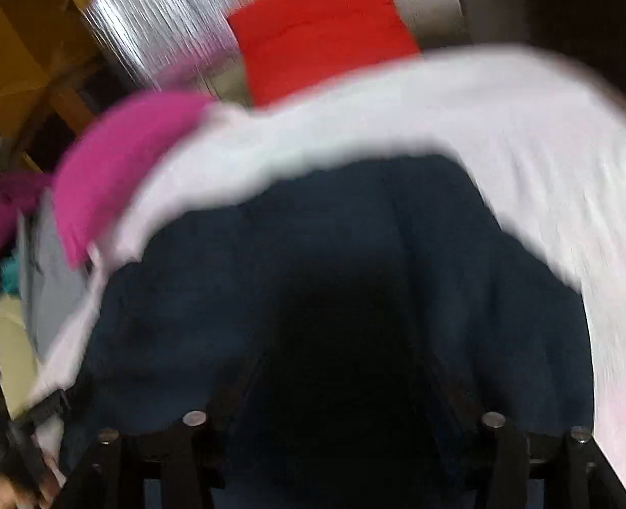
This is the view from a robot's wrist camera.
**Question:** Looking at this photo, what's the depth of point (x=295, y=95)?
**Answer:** Roughly 579mm from the viewpoint.

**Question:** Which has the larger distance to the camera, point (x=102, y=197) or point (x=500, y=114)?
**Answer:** It would be point (x=102, y=197).

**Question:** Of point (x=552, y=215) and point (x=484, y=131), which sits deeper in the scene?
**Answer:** Point (x=484, y=131), I'd say.

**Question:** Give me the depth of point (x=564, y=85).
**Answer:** Looks like 277mm.

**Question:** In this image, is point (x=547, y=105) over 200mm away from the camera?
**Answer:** yes

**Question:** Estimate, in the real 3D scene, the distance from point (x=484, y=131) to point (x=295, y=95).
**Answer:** Best guess: 416mm.

